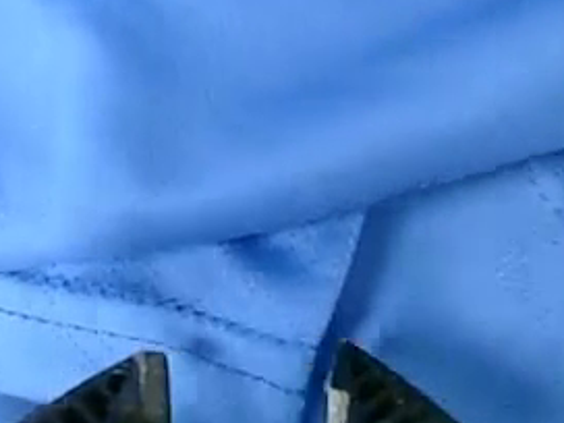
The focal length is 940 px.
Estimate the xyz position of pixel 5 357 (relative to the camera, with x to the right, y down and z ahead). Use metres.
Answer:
(-0.038, 0.020, 0.126)

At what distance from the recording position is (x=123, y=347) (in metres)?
0.126

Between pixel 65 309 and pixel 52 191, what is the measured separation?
0.017 m

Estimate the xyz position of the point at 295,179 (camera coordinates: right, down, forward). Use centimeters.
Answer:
(0.2, -0.4, 11.8)

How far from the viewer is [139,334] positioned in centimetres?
12.5

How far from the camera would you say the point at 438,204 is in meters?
0.125

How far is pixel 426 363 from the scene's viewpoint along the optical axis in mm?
130

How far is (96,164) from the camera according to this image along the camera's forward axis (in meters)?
0.117

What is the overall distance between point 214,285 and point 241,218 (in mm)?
10

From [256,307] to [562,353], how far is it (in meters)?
0.041

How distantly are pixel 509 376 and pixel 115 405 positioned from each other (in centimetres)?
5.4

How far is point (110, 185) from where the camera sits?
4.63 inches

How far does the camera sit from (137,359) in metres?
0.120

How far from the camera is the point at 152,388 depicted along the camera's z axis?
0.117 m

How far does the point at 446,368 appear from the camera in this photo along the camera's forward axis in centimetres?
13.0

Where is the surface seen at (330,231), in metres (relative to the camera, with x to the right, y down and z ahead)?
(0.006, 0.003, 0.123)

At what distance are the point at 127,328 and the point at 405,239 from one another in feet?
0.127
